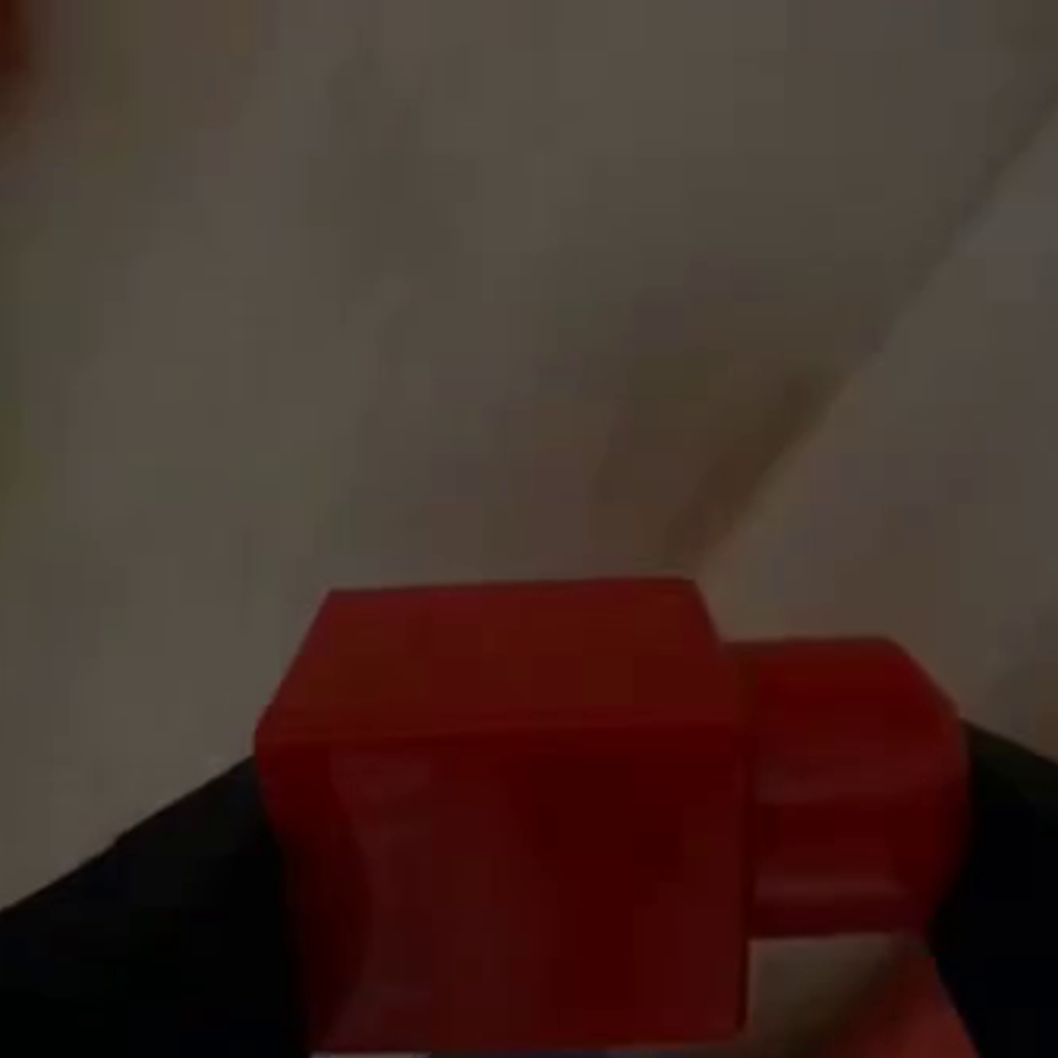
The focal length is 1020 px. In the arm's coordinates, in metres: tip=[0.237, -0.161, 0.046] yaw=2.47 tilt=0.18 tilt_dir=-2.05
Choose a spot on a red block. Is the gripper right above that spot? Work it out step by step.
Red block: pixel (517, 801)
Where the gripper would land: (634, 754)
Gap right in the image: about -0.011 m
Gap up in the image: about 0.007 m, after correcting for the viewing angle (in raw pixels, the point is below the landing spot)
Image right, in the arm's axes = (cos(yaw), sin(yaw)) = (cos(2.47), sin(2.47)) = (-0.783, 0.622)
Image up, in the arm's axes = (-sin(yaw), cos(yaw)) = (-0.622, -0.783)
Move = gap right * image right + gap up * image up = -0.011 * (-0.783, 0.622) + 0.007 * (-0.622, -0.783) = (0.004, -0.012) m
New position = tip + move = (0.237, -0.161) + (0.004, -0.012) = (0.241, -0.173) m
Length of the move = sqrt(0.004^2 + (-0.012)^2) = 0.013 m
Lined up (within 0.02 m)? 0.013 < 0.02, so yes
